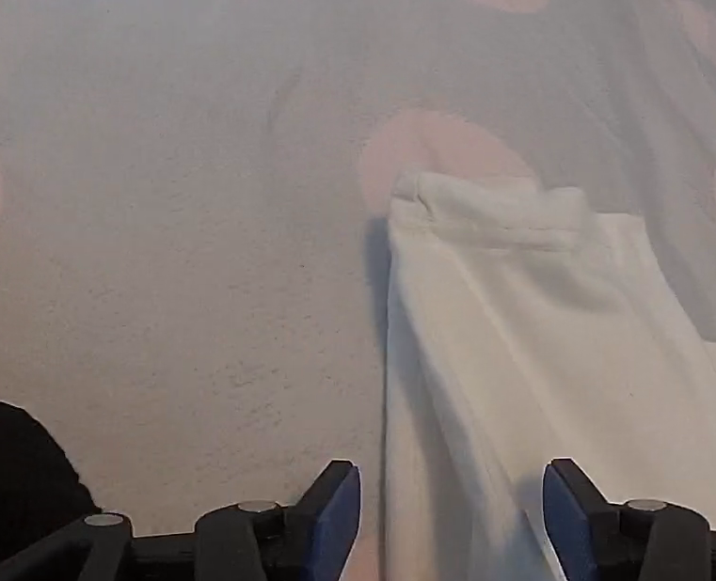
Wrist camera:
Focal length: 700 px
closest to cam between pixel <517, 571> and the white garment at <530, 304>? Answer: Pixel <517, 571>
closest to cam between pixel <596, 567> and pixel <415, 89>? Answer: Pixel <596, 567>
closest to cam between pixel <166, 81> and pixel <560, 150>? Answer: Pixel <166, 81>
